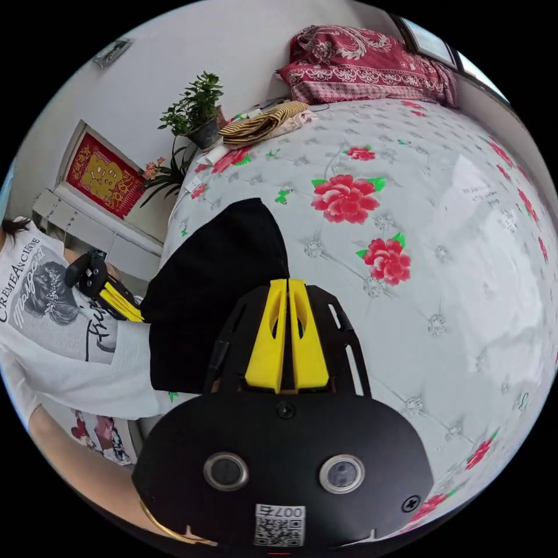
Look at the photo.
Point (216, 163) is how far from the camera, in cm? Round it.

45 centimeters

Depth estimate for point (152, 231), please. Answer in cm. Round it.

147 centimeters

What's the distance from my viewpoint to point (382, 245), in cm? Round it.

18 centimeters

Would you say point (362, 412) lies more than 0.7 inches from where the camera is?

yes

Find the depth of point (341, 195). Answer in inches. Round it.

9 inches

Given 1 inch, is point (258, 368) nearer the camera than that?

no

